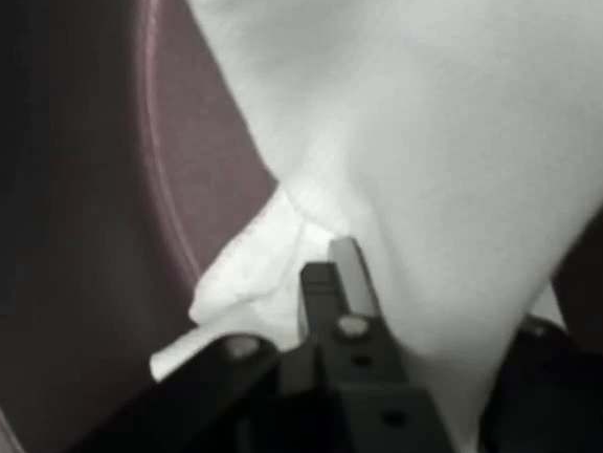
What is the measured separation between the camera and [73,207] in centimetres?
20.1

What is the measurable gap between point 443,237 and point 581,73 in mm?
35

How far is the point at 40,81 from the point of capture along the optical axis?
193 mm

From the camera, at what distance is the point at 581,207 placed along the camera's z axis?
0.134 meters

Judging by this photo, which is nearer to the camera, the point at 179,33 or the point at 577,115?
the point at 577,115

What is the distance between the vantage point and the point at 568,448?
0.095 meters

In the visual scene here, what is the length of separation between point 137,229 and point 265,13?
0.285ft

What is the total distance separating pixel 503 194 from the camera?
13.5 centimetres

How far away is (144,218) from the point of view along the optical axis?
0.211 m

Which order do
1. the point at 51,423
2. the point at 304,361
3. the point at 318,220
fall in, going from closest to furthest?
the point at 304,361, the point at 318,220, the point at 51,423

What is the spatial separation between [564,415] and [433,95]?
6.1cm

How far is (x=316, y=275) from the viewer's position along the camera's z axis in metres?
0.147

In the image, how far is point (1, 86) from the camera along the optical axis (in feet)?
0.610

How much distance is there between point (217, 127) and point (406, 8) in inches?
3.10

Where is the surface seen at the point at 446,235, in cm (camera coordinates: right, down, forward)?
(2.5, 0.1, 13.7)

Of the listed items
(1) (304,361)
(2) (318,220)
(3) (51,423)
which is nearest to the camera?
(1) (304,361)

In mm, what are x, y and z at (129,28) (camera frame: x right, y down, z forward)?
(-47, -53, 203)

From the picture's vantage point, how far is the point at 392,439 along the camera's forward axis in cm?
9.1

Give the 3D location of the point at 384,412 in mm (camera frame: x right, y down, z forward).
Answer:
(10, 23, 97)

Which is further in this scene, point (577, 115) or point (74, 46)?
point (74, 46)

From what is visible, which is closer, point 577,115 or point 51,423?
point 577,115

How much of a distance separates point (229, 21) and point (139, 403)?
74mm

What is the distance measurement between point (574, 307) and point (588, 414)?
0.096m
